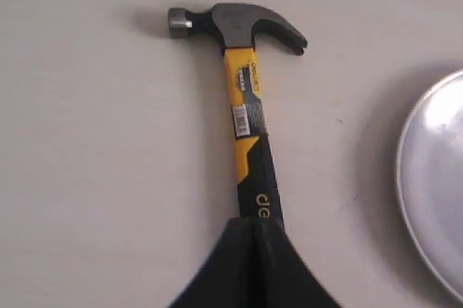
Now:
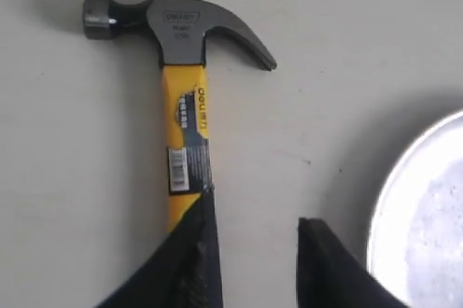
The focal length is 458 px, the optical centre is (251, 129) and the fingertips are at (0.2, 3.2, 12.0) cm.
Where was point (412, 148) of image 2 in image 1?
[418, 101]
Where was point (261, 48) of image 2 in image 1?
[295, 31]
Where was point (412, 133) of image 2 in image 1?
[418, 94]
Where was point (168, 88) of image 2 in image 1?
[229, 63]
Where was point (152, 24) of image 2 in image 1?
[216, 21]
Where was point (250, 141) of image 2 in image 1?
[293, 109]
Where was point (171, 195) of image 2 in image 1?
[237, 140]
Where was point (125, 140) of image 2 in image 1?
[199, 113]
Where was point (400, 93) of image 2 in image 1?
[405, 66]
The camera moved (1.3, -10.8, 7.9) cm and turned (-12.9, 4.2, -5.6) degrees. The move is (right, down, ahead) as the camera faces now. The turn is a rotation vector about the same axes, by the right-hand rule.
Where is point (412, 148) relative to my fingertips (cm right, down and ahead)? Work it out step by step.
In image 1: (418, 101)
Lens distortion: small
Without the rotation = (418, 101) rotated by (12.9, -4.2, 5.6) degrees = (393, 12)
Disparity in y = 12 − 148 = -136 px
Pixels from centre = 12 − 129 = -117 px
Depth = (focal length × move down − pixels from centre × move ahead) / disparity = (458 × (-10.8) − (-117) × 7.9) / (-136) = (-4946.4 − (-924.3)) / (-136) = -4022.1 / (-136) = 29.6 cm
Right of the camera = (x − centre x) × depth / focal length = (412 − 251) × 29.6 / 458 = 10.4 cm
Down from the camera = (y − centre y) × depth / focal length = (148 − 129) × 29.6 / 458 = 1.2 cm
From the fingertips = (right, down, depth) − fingertips = (10.4, 1.2, 29.6) − (0.2, 3.2, 12.0) = (10.2, -2.0, 17.6) cm
Between the fingers? no
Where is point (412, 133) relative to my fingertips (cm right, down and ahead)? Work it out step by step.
In image 1: (418, 94)
Lens distortion: small
Without the rotation = (418, 94) rotated by (12.9, -4.2, 5.6) degrees = (394, 4)
Disparity in y = 4 − 133 = -129 px
Pixels from centre = 4 − 129 = -125 px
Depth = (focal length × move down − pixels from centre × move ahead) / disparity = (458 × (-10.8) − (-125) × 7.9) / (-129) = (-4946.4 − (-987.5)) / (-129) = -3958.9 / (-129) = 30.7 cm
Right of the camera = (x − centre x) × depth / focal length = (412 − 251) × 30.7 / 458 = 10.8 cm
Down from the camera = (y − centre y) × depth / focal length = (133 − 129) × 30.7 / 458 = 0.3 cm
From the fingertips = (right, down, depth) − fingertips = (10.8, 0.3, 30.7) − (0.2, 3.2, 12.0) = (10.6, -2.9, 18.7) cm
Between the fingers? no
